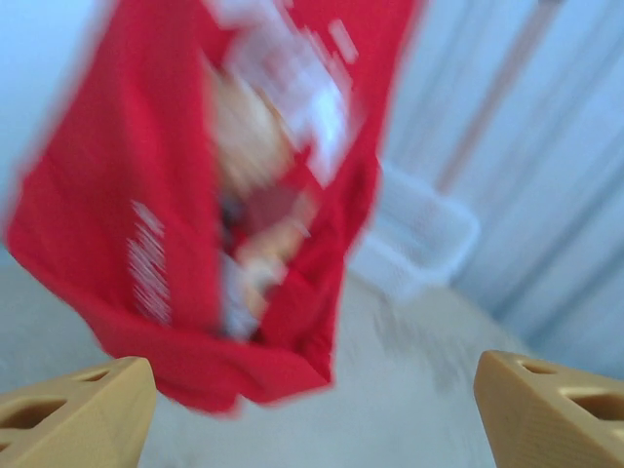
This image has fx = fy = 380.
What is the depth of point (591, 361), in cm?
63.6
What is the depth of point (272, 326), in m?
0.265
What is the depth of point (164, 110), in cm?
16.7
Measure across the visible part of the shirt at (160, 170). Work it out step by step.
Physical size ~ 18.7 cm
Edge pixels: (47, 143), (366, 219)
Size in the image = sqrt((366 - 47)**2 + (219 - 143)**2) = 328 px
